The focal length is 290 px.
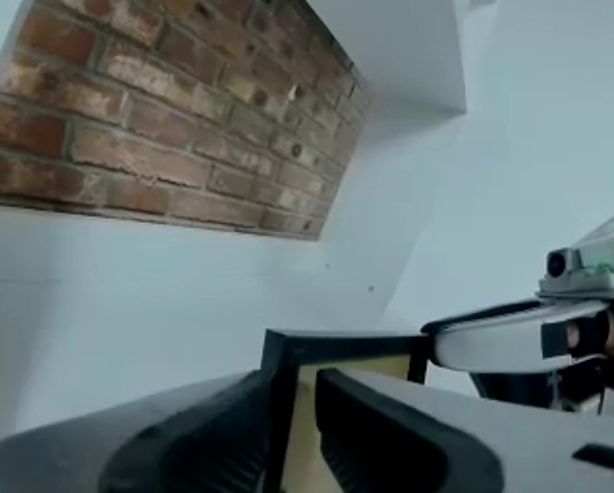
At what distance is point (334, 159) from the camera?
2.804ft

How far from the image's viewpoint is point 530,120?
0.529 metres

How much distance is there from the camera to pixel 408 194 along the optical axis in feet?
2.205

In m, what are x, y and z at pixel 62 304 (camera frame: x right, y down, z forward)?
(-0.259, 0.065, 0.254)

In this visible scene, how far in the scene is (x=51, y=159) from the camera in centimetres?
29.0

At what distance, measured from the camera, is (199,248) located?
45.6cm

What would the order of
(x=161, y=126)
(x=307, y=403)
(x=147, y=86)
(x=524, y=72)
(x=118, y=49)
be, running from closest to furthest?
1. (x=307, y=403)
2. (x=118, y=49)
3. (x=147, y=86)
4. (x=161, y=126)
5. (x=524, y=72)

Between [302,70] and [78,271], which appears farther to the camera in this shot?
[302,70]

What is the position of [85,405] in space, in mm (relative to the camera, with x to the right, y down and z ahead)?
(-164, 122, 173)

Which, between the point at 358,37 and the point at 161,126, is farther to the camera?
the point at 358,37

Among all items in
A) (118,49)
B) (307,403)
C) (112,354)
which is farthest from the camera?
(118,49)

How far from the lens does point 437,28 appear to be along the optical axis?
0.362 m

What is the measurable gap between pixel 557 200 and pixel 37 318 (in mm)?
851

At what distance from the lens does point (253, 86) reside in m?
0.503

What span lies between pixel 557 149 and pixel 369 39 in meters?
0.460

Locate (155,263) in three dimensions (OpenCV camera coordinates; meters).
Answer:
(-0.219, 0.027, 0.394)

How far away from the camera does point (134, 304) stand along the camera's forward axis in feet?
1.057

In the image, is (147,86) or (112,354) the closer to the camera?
(112,354)

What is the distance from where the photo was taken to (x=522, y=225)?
542 millimetres

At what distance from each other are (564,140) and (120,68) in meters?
0.828

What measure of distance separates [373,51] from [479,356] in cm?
58.2

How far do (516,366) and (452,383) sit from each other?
1.175 feet

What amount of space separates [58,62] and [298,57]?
1.511 feet
